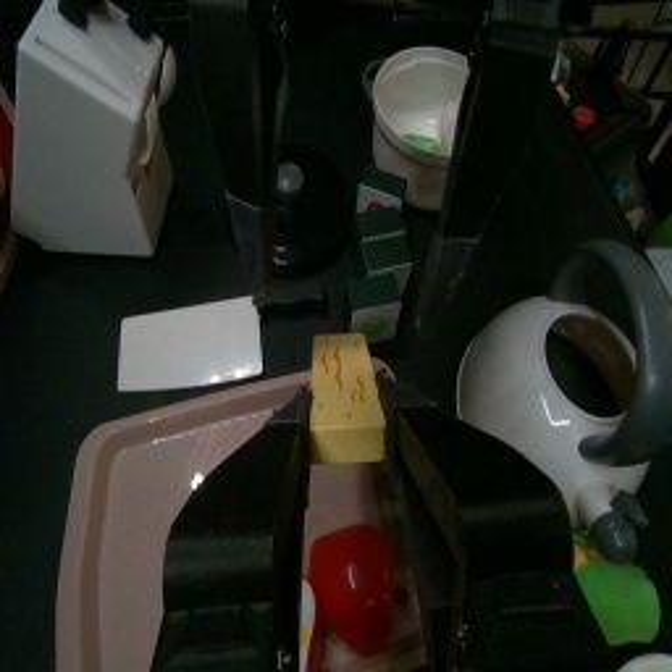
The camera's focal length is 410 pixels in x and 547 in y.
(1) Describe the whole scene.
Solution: A black gripper holds a yellow block with orange squiggles over a pink tray that has a shiny red object in it. Around it on a dark surface are a toy-like cleaver, a white kettle, a white knife block, a pale bucket and a row of small boxes with green tops. The lighting is dim.
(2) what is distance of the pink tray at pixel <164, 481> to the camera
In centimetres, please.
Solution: 27.4 cm
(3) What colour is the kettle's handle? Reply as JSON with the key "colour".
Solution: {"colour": "grey"}
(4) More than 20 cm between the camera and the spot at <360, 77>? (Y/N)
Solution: Y
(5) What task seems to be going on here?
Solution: Moving a yellow block with a gripper
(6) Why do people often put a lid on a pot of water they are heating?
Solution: So it boils faster
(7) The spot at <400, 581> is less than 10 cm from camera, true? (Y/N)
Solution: N
